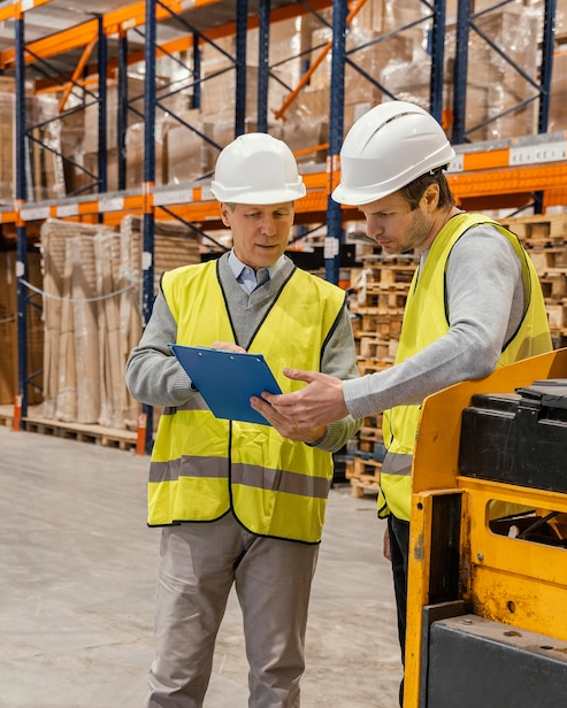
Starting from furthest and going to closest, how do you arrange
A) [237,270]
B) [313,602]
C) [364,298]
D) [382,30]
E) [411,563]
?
[382,30] → [364,298] → [313,602] → [237,270] → [411,563]

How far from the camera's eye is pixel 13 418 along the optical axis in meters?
11.7

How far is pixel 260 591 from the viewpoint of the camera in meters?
2.64

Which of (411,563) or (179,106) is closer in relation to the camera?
(411,563)

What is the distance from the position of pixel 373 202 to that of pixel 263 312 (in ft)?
1.67

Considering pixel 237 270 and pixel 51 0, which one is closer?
pixel 237 270

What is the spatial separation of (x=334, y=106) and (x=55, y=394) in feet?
16.9

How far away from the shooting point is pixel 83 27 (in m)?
12.0

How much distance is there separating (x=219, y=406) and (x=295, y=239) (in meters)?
8.73

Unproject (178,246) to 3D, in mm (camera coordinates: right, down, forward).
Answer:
(-1068, -1097, 10038)

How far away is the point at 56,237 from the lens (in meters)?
10.8

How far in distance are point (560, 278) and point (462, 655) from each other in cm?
521

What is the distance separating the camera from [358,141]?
2.41m

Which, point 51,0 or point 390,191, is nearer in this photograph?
point 390,191

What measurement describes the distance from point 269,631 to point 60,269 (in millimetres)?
8712

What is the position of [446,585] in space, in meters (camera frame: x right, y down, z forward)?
(0.33, 0.46, 1.96)

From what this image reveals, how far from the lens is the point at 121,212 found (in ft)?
37.7

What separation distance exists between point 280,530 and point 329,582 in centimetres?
299

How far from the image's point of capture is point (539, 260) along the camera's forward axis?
22.1 ft

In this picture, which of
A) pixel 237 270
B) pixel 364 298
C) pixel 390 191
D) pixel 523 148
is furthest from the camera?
pixel 364 298

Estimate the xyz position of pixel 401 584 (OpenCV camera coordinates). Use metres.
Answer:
(0.31, 0.61, 2.58)

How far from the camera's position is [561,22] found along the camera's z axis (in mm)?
8972

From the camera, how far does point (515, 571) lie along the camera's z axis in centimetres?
189
